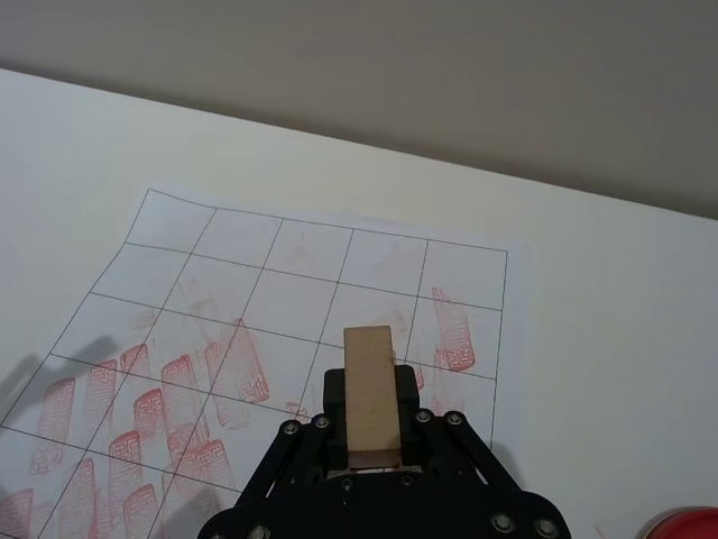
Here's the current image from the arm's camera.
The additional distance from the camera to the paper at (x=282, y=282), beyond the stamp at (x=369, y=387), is 5.0 centimetres.
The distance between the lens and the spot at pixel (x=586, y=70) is 19.4 centimetres.
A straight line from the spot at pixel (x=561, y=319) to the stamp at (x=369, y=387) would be 9.4 centimetres long.
